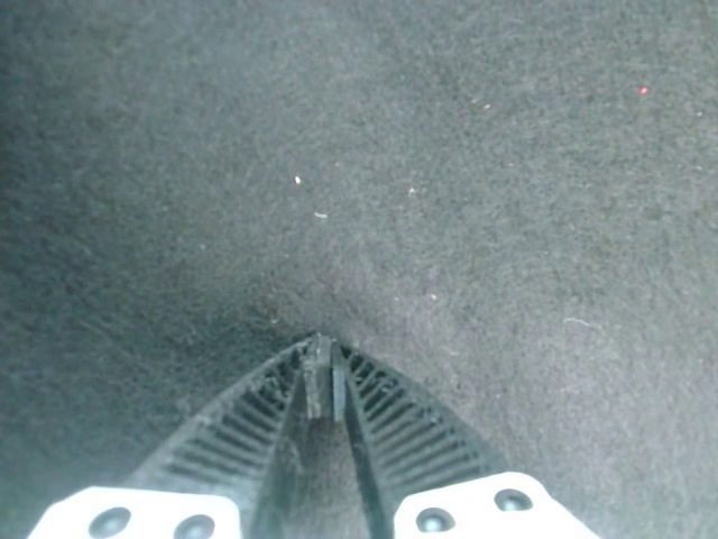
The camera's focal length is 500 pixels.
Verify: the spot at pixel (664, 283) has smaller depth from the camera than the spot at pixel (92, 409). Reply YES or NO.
NO
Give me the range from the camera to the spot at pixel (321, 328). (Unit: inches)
5.9 inches
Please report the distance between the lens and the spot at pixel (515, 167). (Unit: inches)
6.4 inches
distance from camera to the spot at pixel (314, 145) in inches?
6.0 inches
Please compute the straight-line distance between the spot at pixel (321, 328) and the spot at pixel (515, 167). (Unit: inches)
3.1 inches
